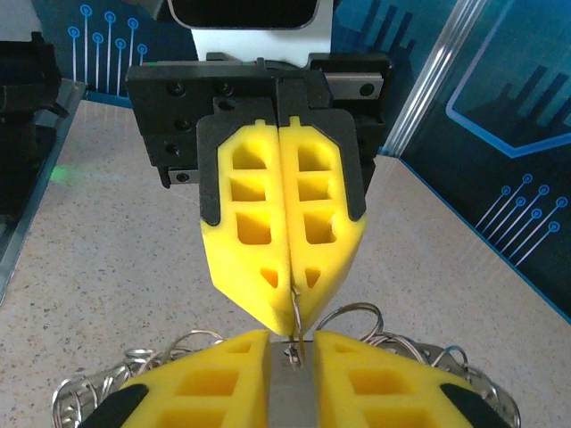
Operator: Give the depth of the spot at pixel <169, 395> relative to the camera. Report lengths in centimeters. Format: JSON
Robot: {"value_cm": 6.0}
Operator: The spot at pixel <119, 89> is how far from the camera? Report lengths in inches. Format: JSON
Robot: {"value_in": 26.6}
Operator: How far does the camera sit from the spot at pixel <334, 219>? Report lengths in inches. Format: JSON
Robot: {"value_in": 4.3}
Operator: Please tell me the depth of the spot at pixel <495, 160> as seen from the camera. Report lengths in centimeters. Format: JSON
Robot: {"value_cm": 69.3}
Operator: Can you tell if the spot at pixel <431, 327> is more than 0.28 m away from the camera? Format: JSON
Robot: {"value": true}
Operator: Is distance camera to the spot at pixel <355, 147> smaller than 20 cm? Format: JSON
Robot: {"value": true}
